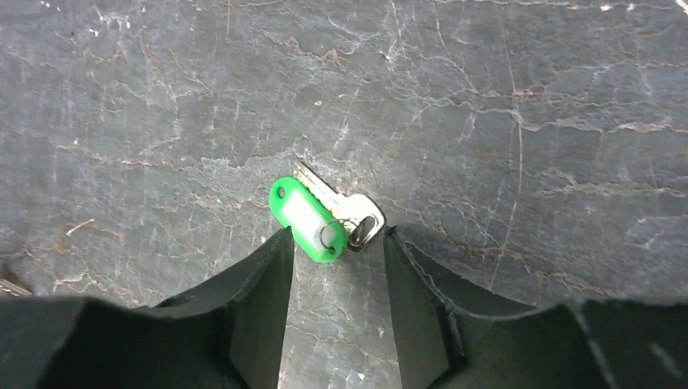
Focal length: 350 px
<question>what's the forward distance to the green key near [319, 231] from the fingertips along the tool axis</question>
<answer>0.3 in</answer>
